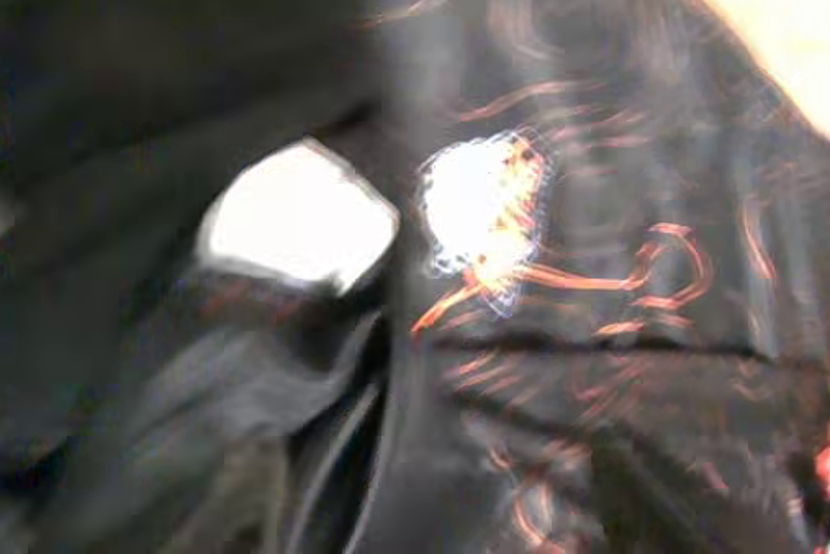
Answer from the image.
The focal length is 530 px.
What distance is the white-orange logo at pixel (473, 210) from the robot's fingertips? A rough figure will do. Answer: 13 centimetres
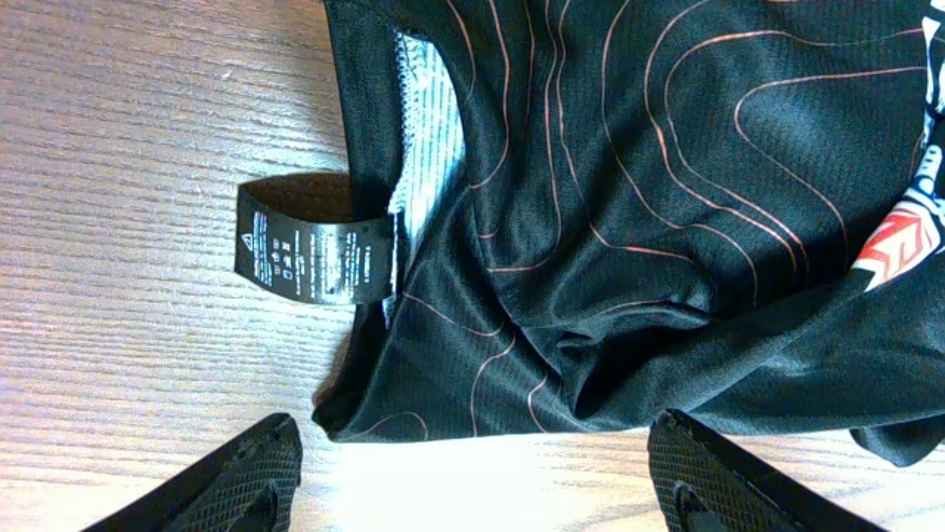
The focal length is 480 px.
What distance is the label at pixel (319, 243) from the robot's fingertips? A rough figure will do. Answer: 7 centimetres
